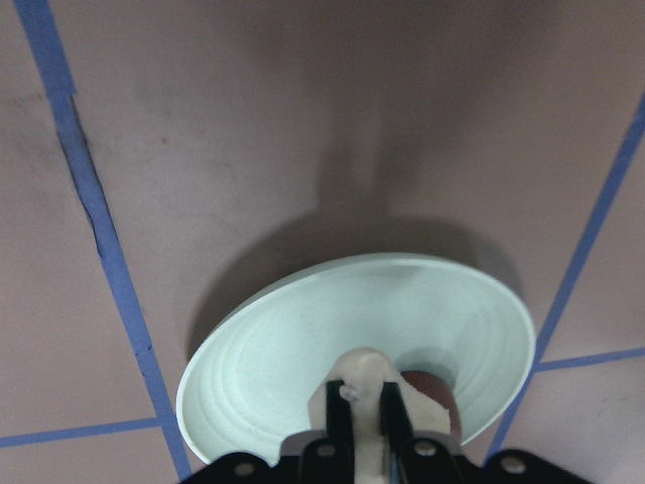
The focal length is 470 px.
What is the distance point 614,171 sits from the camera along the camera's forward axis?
0.23 m

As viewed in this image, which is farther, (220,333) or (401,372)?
(401,372)

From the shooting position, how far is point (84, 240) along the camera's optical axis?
200 millimetres

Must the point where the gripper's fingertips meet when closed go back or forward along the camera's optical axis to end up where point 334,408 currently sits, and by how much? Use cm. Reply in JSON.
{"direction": "back", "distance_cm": 2.3}

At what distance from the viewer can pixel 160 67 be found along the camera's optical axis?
16.3cm

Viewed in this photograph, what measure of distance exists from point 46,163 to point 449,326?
215 mm

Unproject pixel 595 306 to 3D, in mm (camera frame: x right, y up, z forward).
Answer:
(166, -40, 288)

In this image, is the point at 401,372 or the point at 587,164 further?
the point at 401,372

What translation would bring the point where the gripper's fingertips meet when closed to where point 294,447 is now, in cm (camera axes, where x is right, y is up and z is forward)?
(-2.1, 0.1, -3.0)

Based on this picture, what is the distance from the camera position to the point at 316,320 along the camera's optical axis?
248 millimetres

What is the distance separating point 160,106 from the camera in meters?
0.17

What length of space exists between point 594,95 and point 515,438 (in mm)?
285

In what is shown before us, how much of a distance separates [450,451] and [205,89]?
0.14m

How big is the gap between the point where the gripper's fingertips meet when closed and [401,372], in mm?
131

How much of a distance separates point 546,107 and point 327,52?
0.10 m

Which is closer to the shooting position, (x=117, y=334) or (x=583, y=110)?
(x=583, y=110)

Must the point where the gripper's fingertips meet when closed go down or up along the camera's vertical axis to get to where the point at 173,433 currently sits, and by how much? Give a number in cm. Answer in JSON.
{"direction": "down", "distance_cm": 6.2}

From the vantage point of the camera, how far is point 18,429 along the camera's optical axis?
26.6 cm

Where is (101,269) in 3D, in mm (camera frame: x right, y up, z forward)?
(-102, -13, 210)

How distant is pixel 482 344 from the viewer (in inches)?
10.87

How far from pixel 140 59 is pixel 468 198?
150mm

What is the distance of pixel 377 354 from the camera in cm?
17.4

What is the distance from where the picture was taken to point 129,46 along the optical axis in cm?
15.7

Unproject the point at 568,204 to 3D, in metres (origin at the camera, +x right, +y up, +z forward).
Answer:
(0.122, 0.019, 0.234)

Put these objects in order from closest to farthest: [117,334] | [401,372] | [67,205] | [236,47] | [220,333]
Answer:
[236,47], [67,205], [220,333], [117,334], [401,372]

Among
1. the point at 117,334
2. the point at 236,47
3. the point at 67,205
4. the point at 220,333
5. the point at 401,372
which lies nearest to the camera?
the point at 236,47

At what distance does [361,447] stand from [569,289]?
18.6 centimetres
